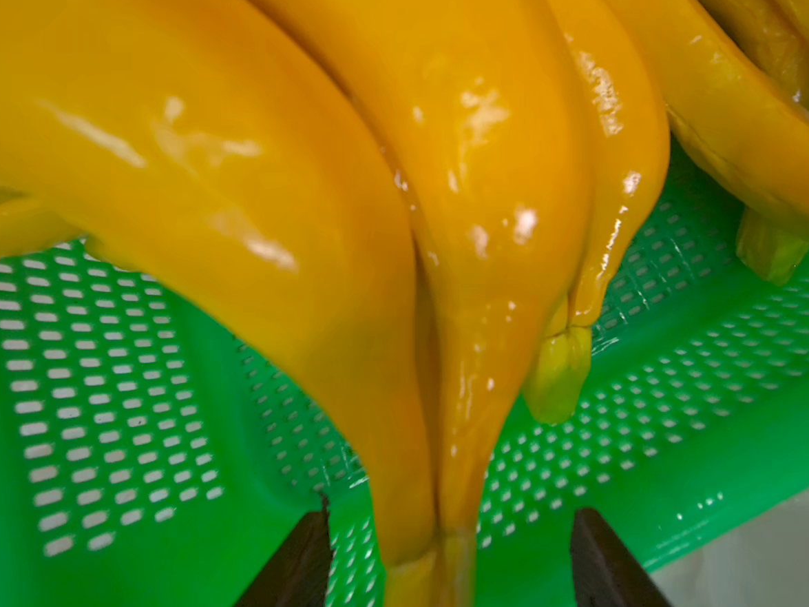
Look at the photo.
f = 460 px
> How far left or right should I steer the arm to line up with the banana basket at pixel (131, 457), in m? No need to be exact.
left 0.12 m
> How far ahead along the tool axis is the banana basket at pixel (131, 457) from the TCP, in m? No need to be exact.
about 0.07 m
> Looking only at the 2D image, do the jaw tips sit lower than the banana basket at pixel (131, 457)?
yes
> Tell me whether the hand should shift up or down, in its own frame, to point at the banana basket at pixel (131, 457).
down
